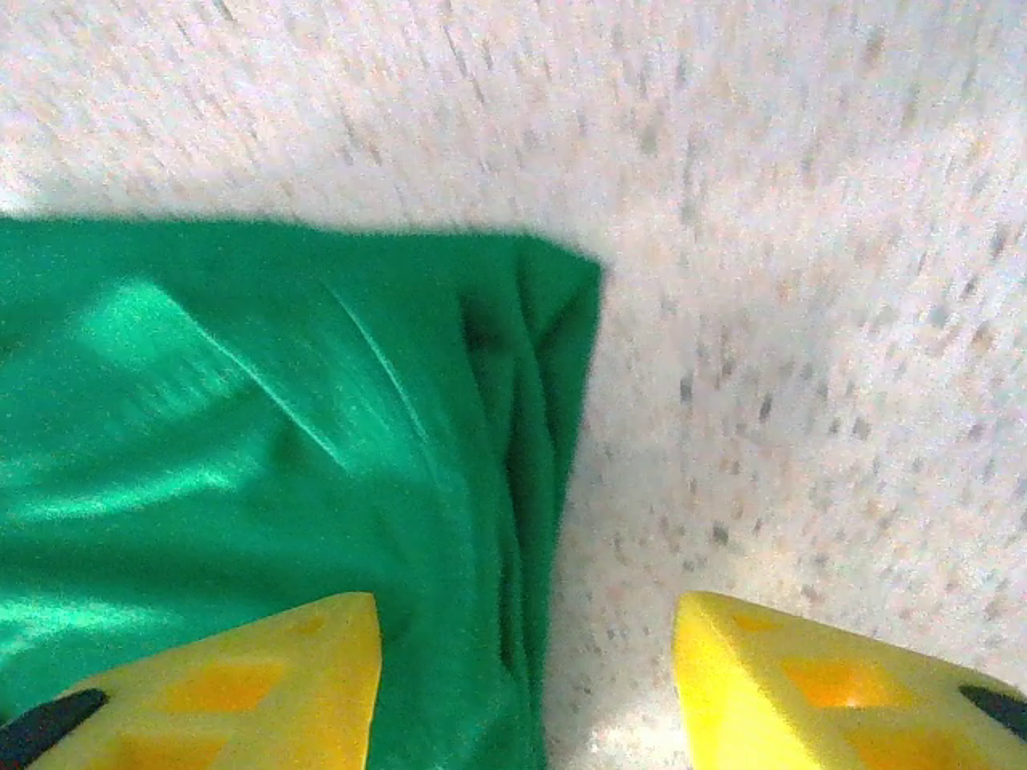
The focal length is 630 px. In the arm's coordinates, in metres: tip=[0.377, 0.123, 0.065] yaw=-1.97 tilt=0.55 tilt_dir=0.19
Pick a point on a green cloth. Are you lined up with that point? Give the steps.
Green cloth: pixel (262, 417)
Where the gripper would land: (596, 545)
Gap right in the picture ≈ -0.056 m
Gap up in the picture ≈ 0.030 m
Picture right, in the arm's axes = (cos(yaw), sin(yaw)) = (cos(-1.97), sin(-1.97)) = (-0.389, -0.921)
Picture up, in the arm's axes = (-sin(yaw), cos(yaw)) = (0.921, -0.389)
Move = gap right × picture right + gap up × picture up = -0.056 × (-0.389, -0.921) + 0.030 × (0.921, -0.389) = (0.049, 0.040) m
New position = tip + move = (0.377, 0.123) + (0.049, 0.040) = (0.426, 0.163) m
Distance to move = √(0.049² + 0.040²) = 0.063 m
Lined up (within 0.02 m)? 0.063 ≥ 0.02, so no
